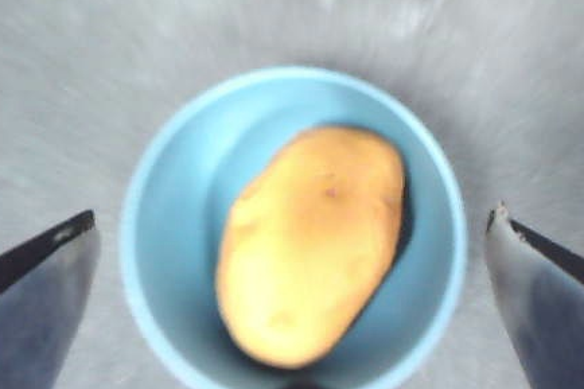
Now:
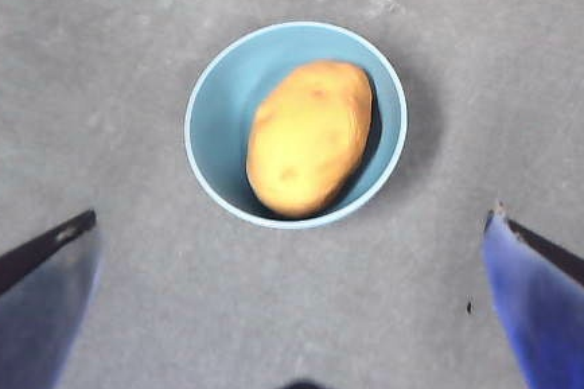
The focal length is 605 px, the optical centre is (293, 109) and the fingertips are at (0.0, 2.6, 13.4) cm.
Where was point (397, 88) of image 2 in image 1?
[446, 180]
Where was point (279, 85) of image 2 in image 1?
[269, 167]
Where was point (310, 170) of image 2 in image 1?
[314, 316]
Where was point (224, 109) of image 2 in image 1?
[184, 185]
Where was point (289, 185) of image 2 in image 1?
[283, 333]
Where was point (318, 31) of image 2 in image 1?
[329, 84]
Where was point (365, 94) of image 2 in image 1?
[396, 188]
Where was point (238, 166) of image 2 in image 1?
[204, 277]
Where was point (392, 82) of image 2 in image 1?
[437, 171]
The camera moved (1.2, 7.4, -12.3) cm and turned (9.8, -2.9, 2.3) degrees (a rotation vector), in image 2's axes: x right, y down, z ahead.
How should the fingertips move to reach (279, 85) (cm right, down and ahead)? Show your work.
Match in image 1: (269, 167)
Lens distortion: small
Without the rotation = (269, 167) rotated by (-9.8, 2.9, -2.3) degrees = (304, 274)
Shift in y = 274 - 85 = 189 px
Pixels from centre = 274 - 109 = 165 px
Depth = (focal length × move down - pixels from centre × move ahead) / shift = (605 × 7.4 - 165 × (-12.3)) / 189 = (4477 - (-2029.5)) / 189 = 6506.5 / 189 = 34.4 cm
Right of the camera = (x - centre x) × depth / focal length = (279 - 293) × 34.4 / 605 = -0.8 cm
Down from the camera = (y - centre y) × depth / focal length = (85 - 109) × 34.4 / 605 = -1.4 cm
Offset = (right, down, depth) - fingertips = (-0.8, -1.4, 34.4) - (0.0, 2.6, 13.4) = (-0.8, -4.0, 21.0) cm
Would the fingertips close on that exact spot? no
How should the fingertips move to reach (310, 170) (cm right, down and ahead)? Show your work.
Match in image 1: (314, 316)
Lens distortion: small
Without the rotation = (314, 316) rotated by (-9.8, 2.9, -2.3) degrees = (359, 439)
Shift in y = 439 - 170 = 269 px
Pixels from centre = 439 - 109 = 330 px
Depth = (focal length × move down - pixels from centre × move ahead) / shift = (605 × 7.4 - 330 × (-12.3)) / 269 = (4477 - (-4059)) / 269 = 8536 / 269 = 31.7 cm
Right of the camera = (x - centre x) × depth / focal length = (310 - 293) × 31.7 / 605 = 0.9 cm
Down from the camera = (y - centre y) × depth / focal length = (170 - 109) × 31.7 / 605 = 3.2 cm
Offset = (right, down, depth) - fingertips = (0.9, 3.2, 31.7) - (0.0, 2.6, 13.4) = (0.9, 0.6, 18.3) cm
Would the fingertips close on that exact spot? no
